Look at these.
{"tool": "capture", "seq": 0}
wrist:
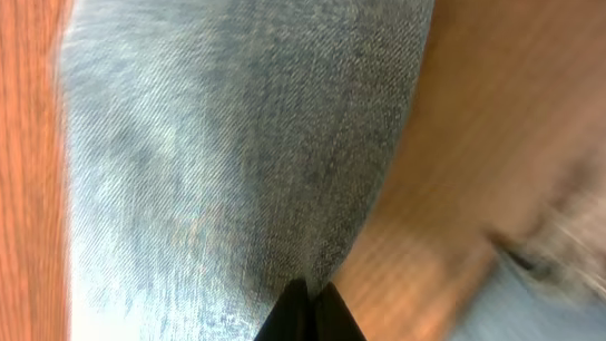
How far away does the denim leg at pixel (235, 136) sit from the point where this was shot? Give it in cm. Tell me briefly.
The camera is 12.8 centimeters from the denim leg at pixel (235, 136).
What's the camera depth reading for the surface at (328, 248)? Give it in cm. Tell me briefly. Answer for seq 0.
13.4 centimeters, roughly.
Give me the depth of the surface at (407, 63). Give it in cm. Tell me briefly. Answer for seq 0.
Roughly 10.0 centimeters from the viewpoint.
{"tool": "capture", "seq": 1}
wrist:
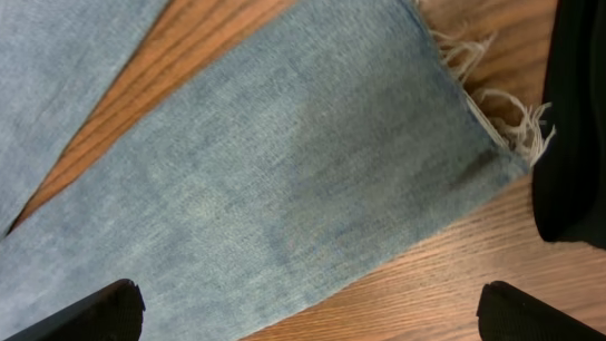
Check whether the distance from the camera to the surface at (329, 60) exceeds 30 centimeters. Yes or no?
no
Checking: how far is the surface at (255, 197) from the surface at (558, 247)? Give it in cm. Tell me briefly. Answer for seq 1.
Around 16.5 centimeters.
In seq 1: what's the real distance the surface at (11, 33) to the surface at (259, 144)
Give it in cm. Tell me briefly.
Looks like 16.5 centimeters.
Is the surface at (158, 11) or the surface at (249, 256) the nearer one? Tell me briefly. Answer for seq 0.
The nearer one is the surface at (158, 11).
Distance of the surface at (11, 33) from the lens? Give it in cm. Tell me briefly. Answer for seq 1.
21.7 centimeters.
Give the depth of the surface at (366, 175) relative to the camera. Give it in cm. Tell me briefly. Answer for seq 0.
The camera is 11.9 centimeters from the surface at (366, 175).
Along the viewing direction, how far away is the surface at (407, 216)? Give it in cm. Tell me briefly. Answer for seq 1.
The surface at (407, 216) sits about 19.5 centimeters away.
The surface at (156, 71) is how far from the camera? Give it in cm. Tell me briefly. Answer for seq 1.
Around 20.4 centimeters.
